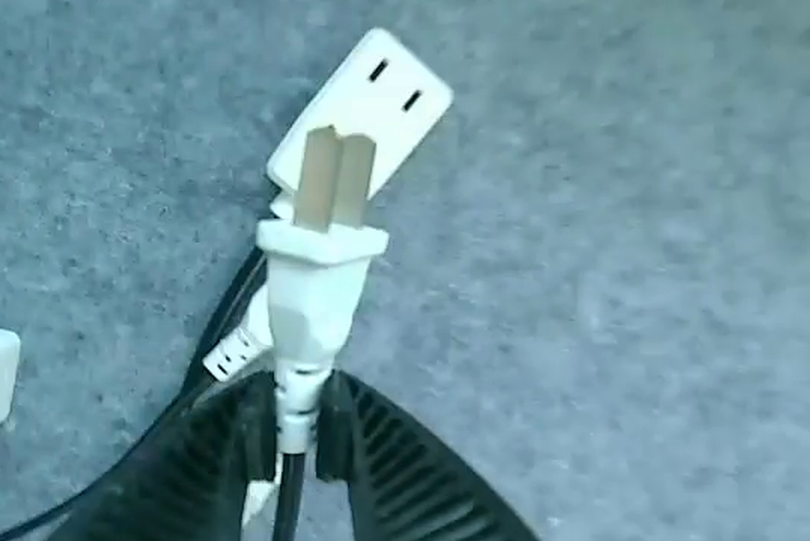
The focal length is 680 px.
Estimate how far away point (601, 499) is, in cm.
21.0
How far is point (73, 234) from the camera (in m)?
0.198
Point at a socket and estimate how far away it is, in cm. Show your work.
Location: (366, 109)
Edges: (316, 95), (401, 165)
Apparent span = √((401 - 316)² + (165 - 95)²) = 110 px
True span ≈ 2.8 cm
Depth = focal length · true span / apparent span = 680 · 2.8 / 110 = 17.3 cm
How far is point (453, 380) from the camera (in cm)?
20.5
